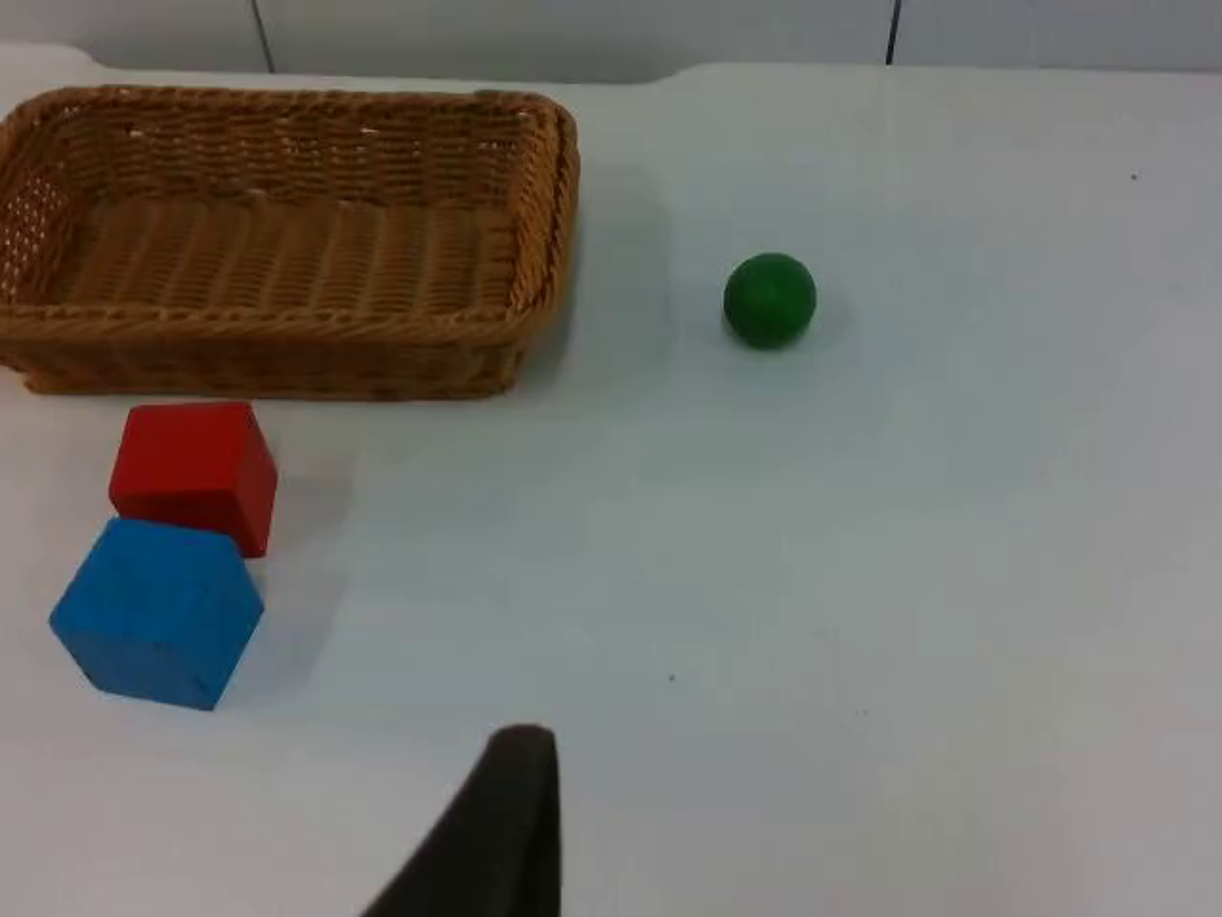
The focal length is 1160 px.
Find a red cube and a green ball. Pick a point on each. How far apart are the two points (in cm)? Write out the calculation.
Red cube: at (189, 472), depth ≈ 45.9 cm
Green ball: at (770, 300), depth ≈ 54.0 cm
Difference across the image ≈ 25.3 cm
Depth difference = 54.0 − 45.9 = 8.1 cm
Straight-line distance = √(difference across the image² + depth difference²) = √(25.3² + 8.1²) = 26.6 cm
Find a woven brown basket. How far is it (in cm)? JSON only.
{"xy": [548, 247], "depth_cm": 52.4}
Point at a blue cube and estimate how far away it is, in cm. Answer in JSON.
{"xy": [157, 612], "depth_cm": 41.5}
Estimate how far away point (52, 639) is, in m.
0.469
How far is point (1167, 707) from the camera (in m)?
0.437
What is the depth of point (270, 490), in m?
0.509
